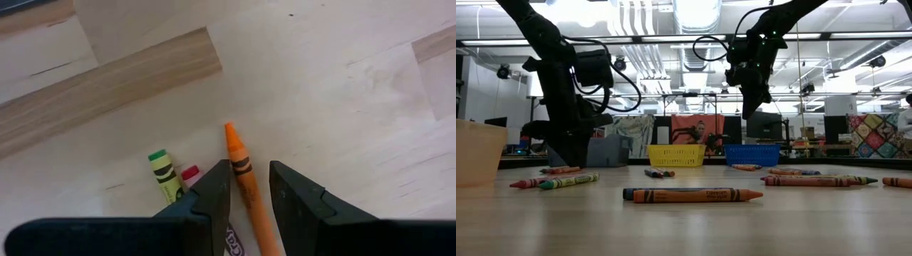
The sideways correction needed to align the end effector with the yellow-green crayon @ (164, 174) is four centimetres left.
